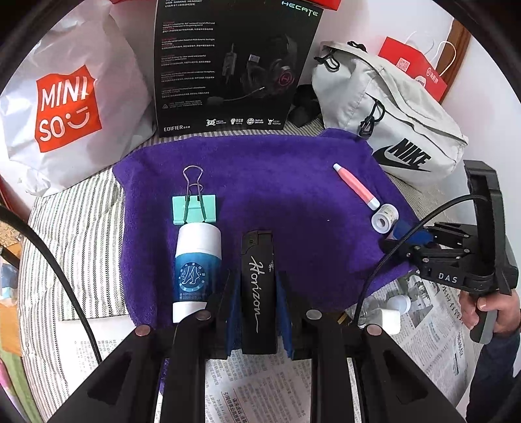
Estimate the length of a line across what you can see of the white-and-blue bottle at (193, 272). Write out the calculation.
Real size ~ 3.2 cm
Endpoints: (173, 271), (219, 274)
Size in the image = sqrt((219 - 173)**2 + (274 - 271)**2) = 46 px
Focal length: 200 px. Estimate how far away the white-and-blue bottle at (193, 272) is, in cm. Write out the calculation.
Distance from the camera = focal length * real size / size in the image = 200 * 3.2 / 46 = 13.9 cm
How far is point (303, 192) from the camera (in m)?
0.236
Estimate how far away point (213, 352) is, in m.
0.066
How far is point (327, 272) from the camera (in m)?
0.184
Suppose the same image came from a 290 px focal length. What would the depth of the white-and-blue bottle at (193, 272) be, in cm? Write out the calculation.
Distance from the camera = focal length * real size / size in the image = 290 * 3.2 / 46 = 20.2 cm
